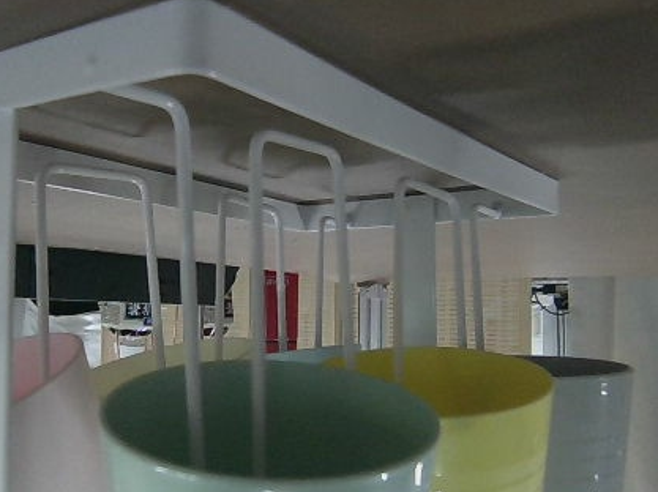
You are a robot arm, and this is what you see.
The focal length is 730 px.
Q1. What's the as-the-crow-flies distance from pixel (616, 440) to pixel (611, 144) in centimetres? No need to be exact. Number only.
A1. 10

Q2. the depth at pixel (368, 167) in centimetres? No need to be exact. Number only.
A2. 29

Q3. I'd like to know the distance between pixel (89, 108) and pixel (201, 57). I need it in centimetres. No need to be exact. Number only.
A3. 9

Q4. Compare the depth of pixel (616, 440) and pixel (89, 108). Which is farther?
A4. pixel (616, 440)

